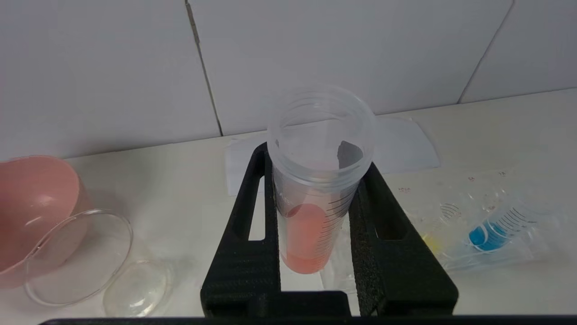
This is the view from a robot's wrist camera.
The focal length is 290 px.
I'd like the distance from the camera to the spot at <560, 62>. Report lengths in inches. 18.0 in
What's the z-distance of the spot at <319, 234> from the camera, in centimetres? 12.0 cm
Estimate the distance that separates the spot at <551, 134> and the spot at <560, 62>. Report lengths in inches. 4.8 in
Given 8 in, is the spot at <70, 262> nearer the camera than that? nope
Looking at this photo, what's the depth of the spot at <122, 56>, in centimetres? 33.6 cm
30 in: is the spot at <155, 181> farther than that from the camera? nope
